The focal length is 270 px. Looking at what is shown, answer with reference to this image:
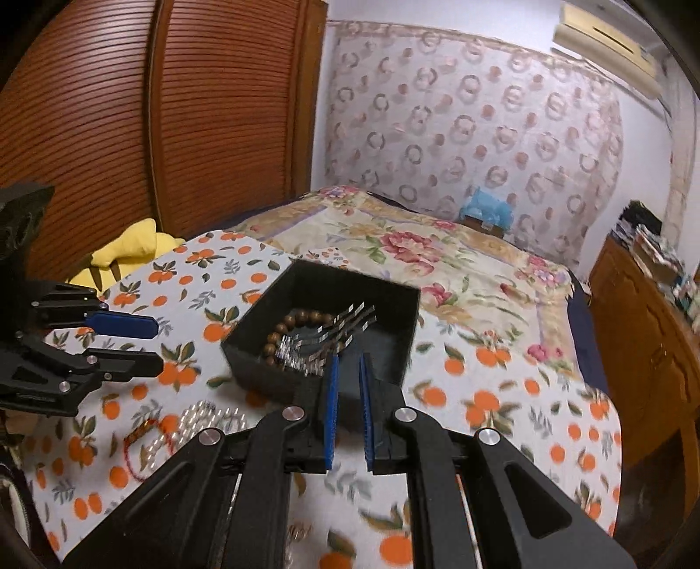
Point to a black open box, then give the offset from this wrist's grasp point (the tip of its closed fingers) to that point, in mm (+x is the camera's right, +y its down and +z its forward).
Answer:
(262, 315), offset (-76, -19, 96)

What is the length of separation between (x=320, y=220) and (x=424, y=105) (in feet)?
4.28

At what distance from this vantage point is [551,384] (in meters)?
0.22

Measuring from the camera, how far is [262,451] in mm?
61

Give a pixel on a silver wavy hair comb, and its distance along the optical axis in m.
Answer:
(332, 337), 0.251 m

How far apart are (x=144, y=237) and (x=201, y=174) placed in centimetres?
42.6

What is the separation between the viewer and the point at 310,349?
24.4 cm

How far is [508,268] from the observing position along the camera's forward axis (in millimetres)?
1013

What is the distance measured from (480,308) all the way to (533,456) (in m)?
0.66

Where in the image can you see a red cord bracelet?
[135,442]

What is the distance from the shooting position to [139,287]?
29.3cm

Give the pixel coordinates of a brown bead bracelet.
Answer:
[288, 324]

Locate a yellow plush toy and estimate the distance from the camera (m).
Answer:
(127, 249), 0.487 m

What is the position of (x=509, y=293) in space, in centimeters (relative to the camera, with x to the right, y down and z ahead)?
(58.7, -0.9, 86.5)

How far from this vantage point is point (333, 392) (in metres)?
0.09

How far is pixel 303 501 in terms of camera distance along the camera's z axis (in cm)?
14.2

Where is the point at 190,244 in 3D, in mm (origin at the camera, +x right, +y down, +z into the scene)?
(-263, -86, 387)

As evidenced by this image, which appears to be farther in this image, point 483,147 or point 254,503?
point 483,147

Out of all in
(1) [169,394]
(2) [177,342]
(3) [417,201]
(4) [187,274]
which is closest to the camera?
(1) [169,394]

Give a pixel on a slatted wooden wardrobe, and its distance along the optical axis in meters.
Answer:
[153, 131], 0.555 meters

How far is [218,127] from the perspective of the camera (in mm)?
776

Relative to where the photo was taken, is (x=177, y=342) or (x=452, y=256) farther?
(x=452, y=256)

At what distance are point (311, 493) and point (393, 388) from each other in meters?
0.12
